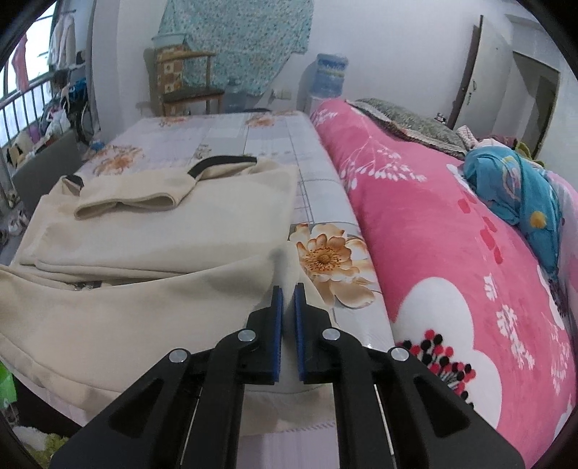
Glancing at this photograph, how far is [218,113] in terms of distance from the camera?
125.1 cm

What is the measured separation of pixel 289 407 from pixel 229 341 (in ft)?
0.231

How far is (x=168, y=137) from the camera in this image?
1.484 feet

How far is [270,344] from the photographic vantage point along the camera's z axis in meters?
0.075

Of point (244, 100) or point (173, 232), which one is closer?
point (173, 232)

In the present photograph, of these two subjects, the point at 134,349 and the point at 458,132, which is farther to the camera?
the point at 458,132

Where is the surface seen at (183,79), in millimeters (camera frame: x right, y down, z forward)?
(-911, -1409, 1439)

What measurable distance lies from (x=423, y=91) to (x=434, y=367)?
239.1 centimetres

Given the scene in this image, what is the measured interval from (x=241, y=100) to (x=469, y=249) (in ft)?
6.266

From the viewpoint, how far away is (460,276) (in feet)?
0.656

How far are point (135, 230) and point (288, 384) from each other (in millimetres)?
227

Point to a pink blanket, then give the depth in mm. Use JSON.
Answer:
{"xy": [452, 253], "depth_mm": 227}

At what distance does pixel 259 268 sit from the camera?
14.3 centimetres

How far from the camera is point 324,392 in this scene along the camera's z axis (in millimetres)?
108

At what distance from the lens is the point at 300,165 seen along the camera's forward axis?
1.216 ft

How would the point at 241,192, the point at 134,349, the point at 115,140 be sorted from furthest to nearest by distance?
the point at 115,140 > the point at 241,192 > the point at 134,349

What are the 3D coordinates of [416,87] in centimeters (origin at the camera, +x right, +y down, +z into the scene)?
(125.2, -144.9, 149.4)

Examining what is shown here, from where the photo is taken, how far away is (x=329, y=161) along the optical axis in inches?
15.57
